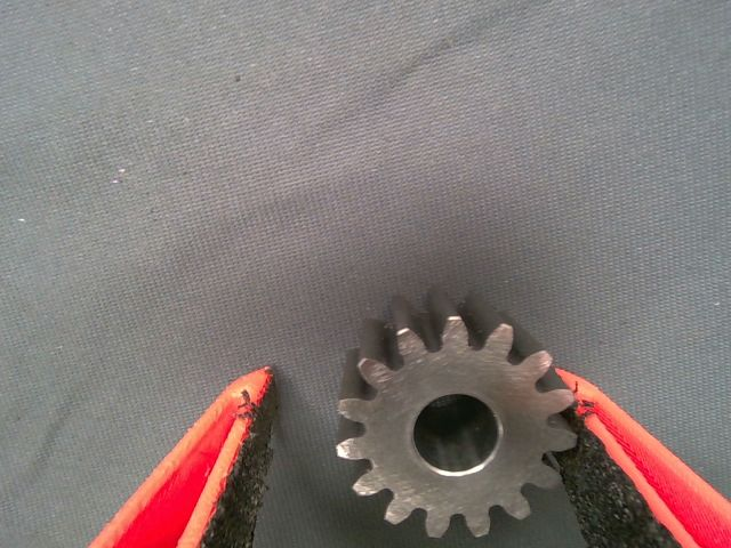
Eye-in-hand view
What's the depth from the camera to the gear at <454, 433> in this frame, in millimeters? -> 87 mm from the camera.
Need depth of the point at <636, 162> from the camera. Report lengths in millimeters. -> Around 91 mm.
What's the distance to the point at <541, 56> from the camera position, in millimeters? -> 87 mm from the camera.
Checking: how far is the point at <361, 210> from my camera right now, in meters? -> I'd estimate 0.092 m.
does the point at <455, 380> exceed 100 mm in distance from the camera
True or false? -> false
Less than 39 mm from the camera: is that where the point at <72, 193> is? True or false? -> false
